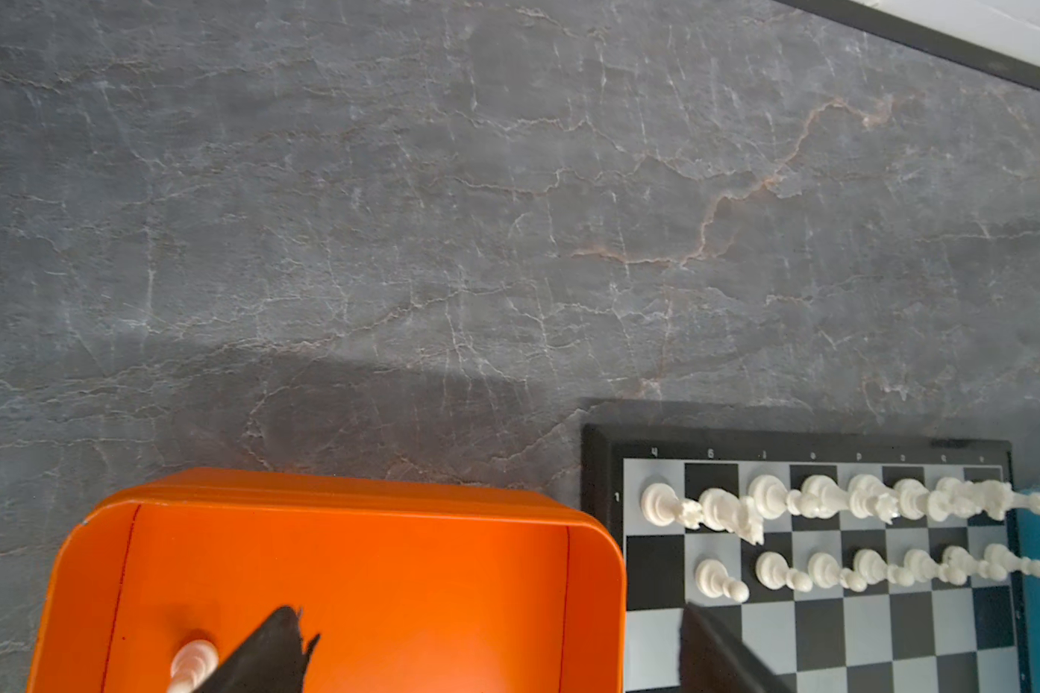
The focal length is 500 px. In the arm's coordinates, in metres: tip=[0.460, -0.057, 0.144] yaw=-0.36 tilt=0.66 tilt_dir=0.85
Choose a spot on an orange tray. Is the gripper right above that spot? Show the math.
Orange tray: at (456, 588)
Where the gripper would land: (409, 512)
Gap right in the image ≈ 0.021 m
Gap up in the image ≈ -0.031 m
Image right, in the arm's axes = (cos(yaw), sin(yaw)) = (cos(-0.36), sin(-0.36)) = (0.936, -0.352)
Image up, in the arm's axes = (-sin(yaw), cos(yaw)) = (0.352, 0.936)
Move = gap right × image right + gap up × image up = 0.021 × (0.936, -0.352) + (-0.031) × (0.352, 0.936) = (0.009, -0.036) m
Target = tip + move = (0.460, -0.057) + (0.009, -0.036) = (0.469, -0.093) m
Distance to move = √(0.009² + (-0.036)²) = 0.037 m
Lined up (within 0.02 m)? 0.037 ≥ 0.02, so no
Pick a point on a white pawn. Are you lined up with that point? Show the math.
White pawn: at (715, 582)
Where the gripper would land: (409, 512)
Gap right in the image ≈ 0.140 m
Gap up in the image ≈ -0.033 m
Image right, in the arm's axes = (cos(yaw), sin(yaw)) = (cos(-0.36), sin(-0.36)) = (0.936, -0.352)
Image up, in the arm's axes = (-sin(yaw), cos(yaw)) = (0.352, 0.936)
Move = gap right × image right + gap up × image up = 0.140 × (0.936, -0.352) + (-0.033) × (0.352, 0.936) = (0.119, -0.080) m
Target = tip + move = (0.460, -0.057) + (0.119, -0.080) = (0.579, -0.137) m
Distance to move = √(0.119² + (-0.080)²) = 0.143 m
Lined up (within 0.02 m)? 0.143 ≥ 0.02, so no
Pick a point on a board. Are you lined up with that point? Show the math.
Board: at (903, 663)
Where the gripper would land: (409, 512)
Gap right in the image ≈ 0.261 m
Gap up in the image ≈ -0.082 m
Image right, in the arm's axes = (cos(yaw), sin(yaw)) = (cos(-0.36), sin(-0.36)) = (0.936, -0.352)
Image up, in the arm's axes = (-sin(yaw), cos(yaw)) = (0.352, 0.936)
Move = gap right × image right + gap up × image up = 0.261 × (0.936, -0.352) + (-0.082) × (0.352, 0.936) = (0.215, -0.169) m
Target = tip + move = (0.460, -0.057) + (0.215, -0.169) = (0.675, -0.226) m
Distance to move = √(0.215² + (-0.169)²) = 0.273 m
Lined up (within 0.02 m)? 0.273 ≥ 0.02, so no
